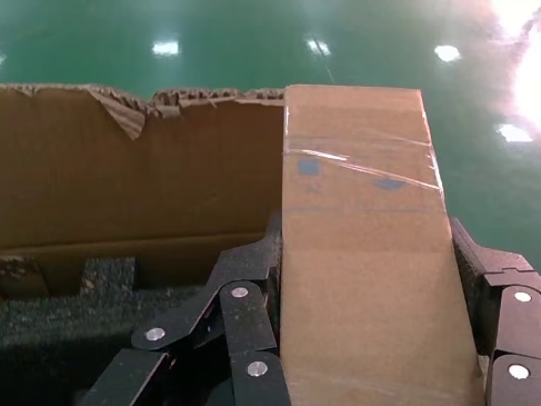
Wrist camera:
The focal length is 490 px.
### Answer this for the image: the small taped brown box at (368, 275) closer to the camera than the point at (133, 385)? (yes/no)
No.

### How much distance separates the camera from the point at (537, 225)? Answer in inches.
Roughly 58.7 in.

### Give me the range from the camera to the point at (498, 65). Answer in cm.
Roughly 213.2 cm.

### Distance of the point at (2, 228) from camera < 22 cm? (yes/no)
No.

